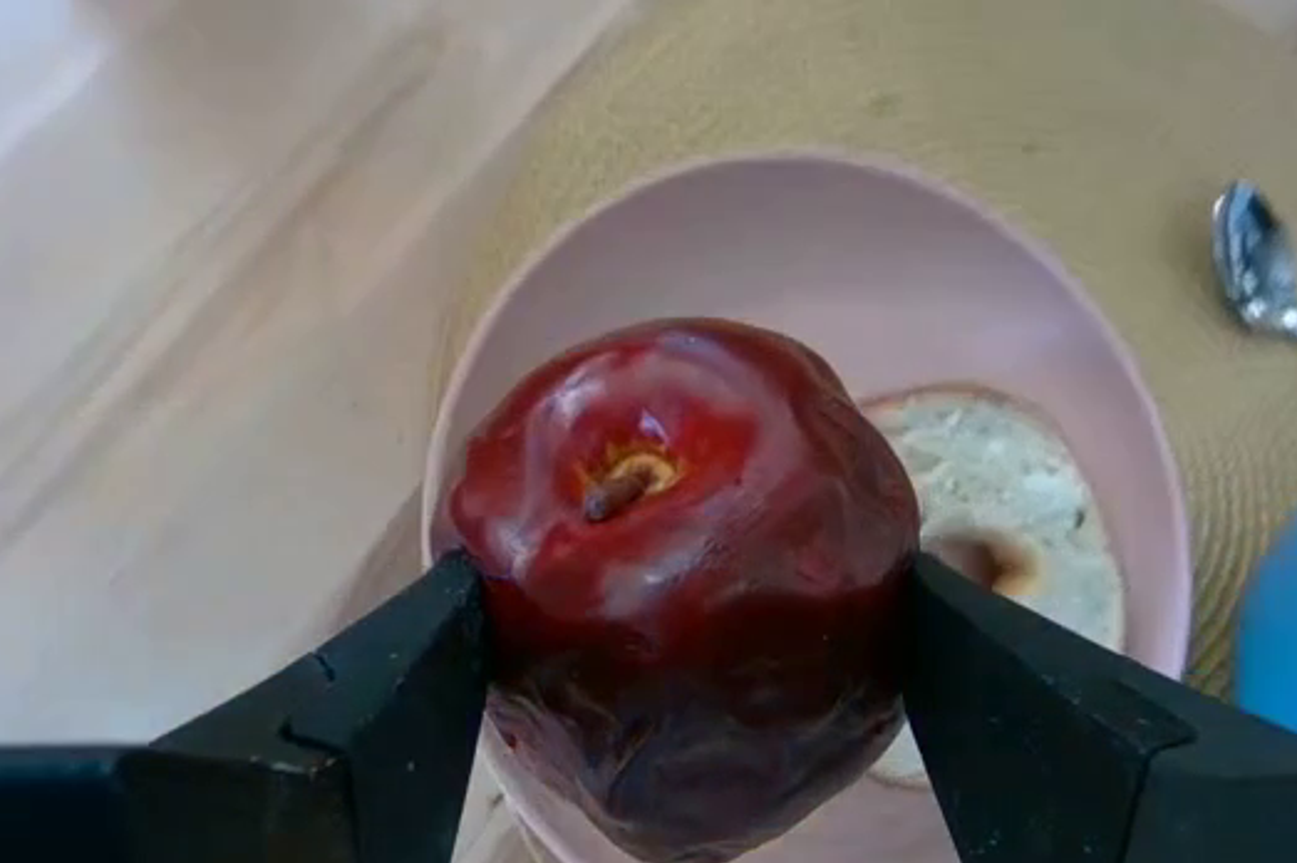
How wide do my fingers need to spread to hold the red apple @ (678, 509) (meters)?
0.063 meters
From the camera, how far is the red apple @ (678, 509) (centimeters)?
9.4 centimeters
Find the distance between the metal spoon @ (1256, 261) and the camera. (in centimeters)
26.0 centimeters
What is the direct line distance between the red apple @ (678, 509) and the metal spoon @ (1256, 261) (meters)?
0.268 meters
